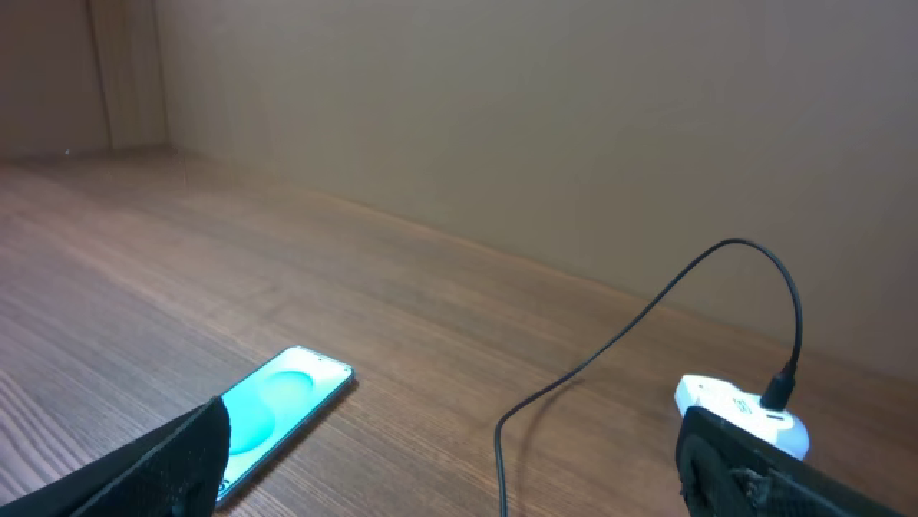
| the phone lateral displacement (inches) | left: 5.3 |
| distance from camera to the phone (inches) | 13.4 |
